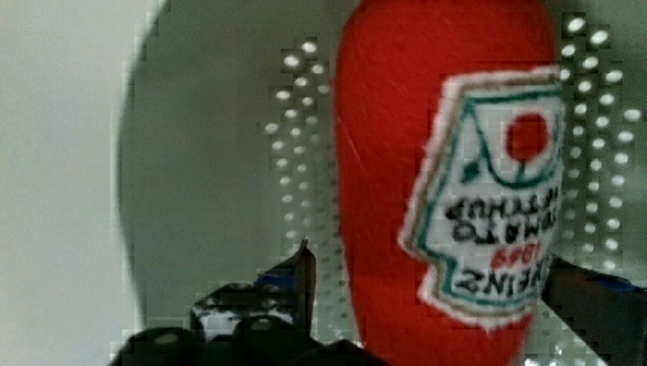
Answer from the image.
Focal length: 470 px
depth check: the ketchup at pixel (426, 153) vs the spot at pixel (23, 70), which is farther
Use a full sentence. From the camera's viewpoint, the farther of the ketchup at pixel (426, 153) and the spot at pixel (23, 70) is the spot at pixel (23, 70).
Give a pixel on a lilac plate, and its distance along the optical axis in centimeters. I don't see any lilac plate in this image.
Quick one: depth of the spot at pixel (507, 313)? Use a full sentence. The distance from the camera to the spot at pixel (507, 313) is 14.3 cm.
